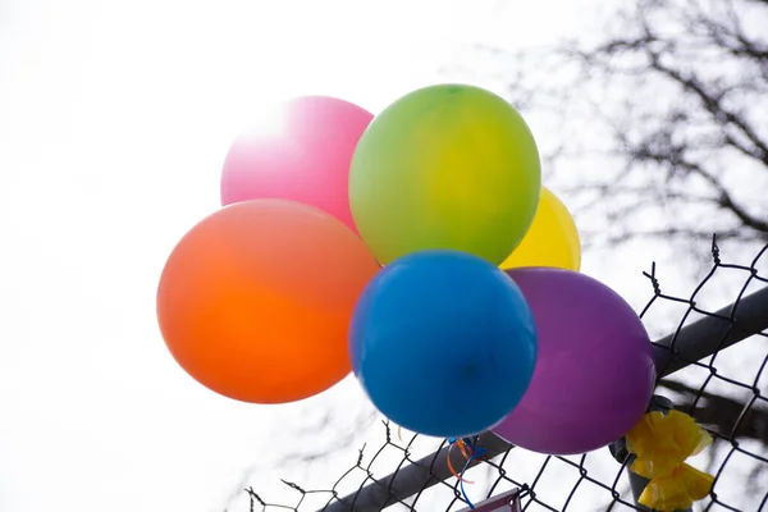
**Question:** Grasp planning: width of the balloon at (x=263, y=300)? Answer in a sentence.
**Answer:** The real-world width of the balloon at (x=263, y=300) is close to 28.2 centimetres.

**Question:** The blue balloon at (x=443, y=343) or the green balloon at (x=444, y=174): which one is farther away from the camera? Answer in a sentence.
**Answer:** Of the blue balloon at (x=443, y=343) and the green balloon at (x=444, y=174), the one with the larger depth is the green balloon.

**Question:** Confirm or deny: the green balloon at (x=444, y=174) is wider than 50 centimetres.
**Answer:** no

